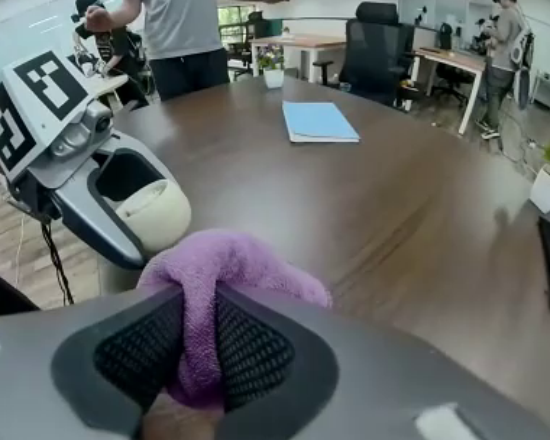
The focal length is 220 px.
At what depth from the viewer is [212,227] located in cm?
29.3

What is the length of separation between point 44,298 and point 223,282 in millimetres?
1460

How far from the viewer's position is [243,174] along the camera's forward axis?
37.5 centimetres

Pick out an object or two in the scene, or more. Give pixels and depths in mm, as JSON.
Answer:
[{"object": "white cup", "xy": [152, 216], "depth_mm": 160}, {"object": "bunched purple cloth", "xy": [225, 271], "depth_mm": 110}]

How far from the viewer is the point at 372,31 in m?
1.343

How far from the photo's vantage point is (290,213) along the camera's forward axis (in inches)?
12.60

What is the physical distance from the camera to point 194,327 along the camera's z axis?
101 mm

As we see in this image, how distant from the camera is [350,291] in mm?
250

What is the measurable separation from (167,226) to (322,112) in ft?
1.695

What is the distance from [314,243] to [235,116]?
42.6 cm

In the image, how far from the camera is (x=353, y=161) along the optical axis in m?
0.413

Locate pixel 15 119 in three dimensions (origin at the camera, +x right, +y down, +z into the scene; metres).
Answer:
(-0.157, -0.057, 0.063)

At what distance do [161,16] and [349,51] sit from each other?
1531mm

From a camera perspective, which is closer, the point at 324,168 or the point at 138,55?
the point at 324,168

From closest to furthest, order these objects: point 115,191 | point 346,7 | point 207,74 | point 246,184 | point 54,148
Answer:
point 54,148, point 115,191, point 246,184, point 207,74, point 346,7

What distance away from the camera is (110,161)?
0.548ft

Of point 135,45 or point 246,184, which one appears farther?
point 135,45

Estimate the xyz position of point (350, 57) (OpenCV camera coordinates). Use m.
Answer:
(0.700, -1.250, 1.517)
